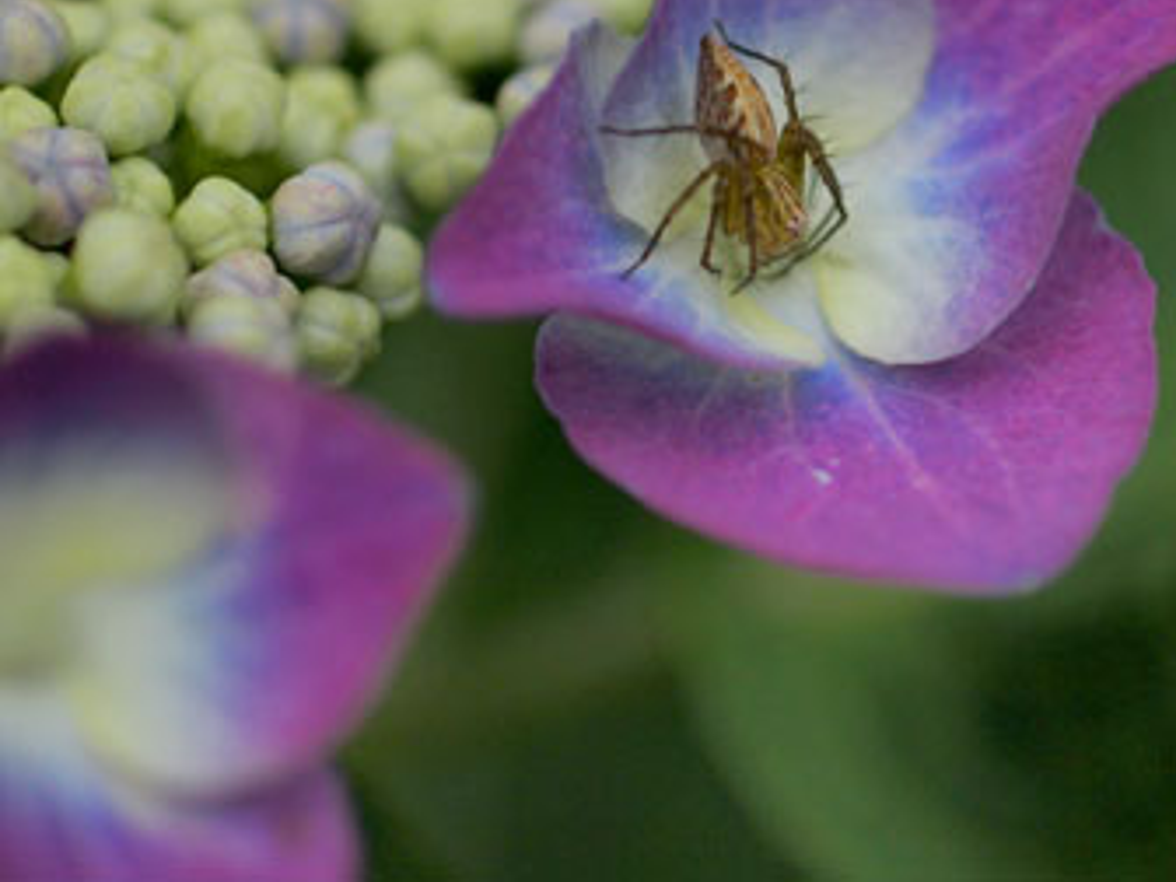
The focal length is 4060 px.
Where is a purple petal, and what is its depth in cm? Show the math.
Location: (890, 435)
Endpoints: (589, 456), (1149, 414)
Apparent size = √((1149 - 589)² + (456 - 414)²) = 562 px
Physical size ≈ 2.2 cm
Distance from the camera = focal length × physical size / apparent size = 4060 × 2.2 / 562 = 15.9 cm
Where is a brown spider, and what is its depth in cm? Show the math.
Location: (750, 166)
Endpoints: (719, 26), (782, 274)
Apparent size = √((782 - 719)² + (274 - 26)²) = 256 px
Physical size ≈ 1.0 cm
Distance from the camera = focal length × physical size / apparent size = 4060 × 1.0 / 256 = 15.9 cm
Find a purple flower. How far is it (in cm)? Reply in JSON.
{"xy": [936, 243], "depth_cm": 16.6}
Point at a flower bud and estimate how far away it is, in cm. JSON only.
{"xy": [323, 222], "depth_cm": 16.1}
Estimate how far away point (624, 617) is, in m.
0.218
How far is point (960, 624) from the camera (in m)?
0.202
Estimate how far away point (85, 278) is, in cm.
15.3
